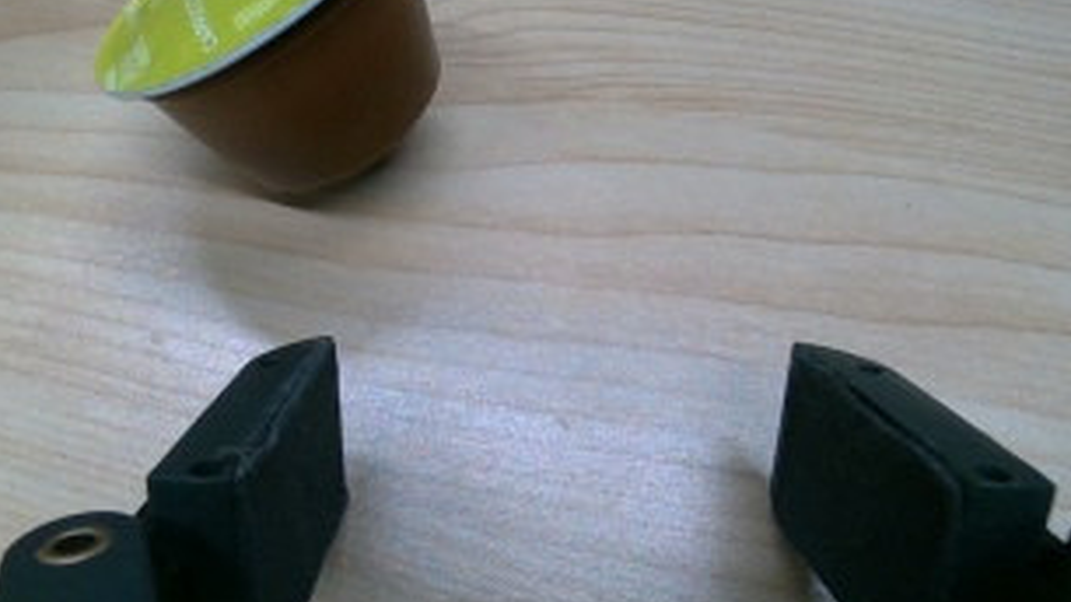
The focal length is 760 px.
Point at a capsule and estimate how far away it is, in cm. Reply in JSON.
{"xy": [285, 57], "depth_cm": 9.6}
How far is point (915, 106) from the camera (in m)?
0.145
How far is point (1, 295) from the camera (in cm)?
12.2
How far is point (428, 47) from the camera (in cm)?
11.8
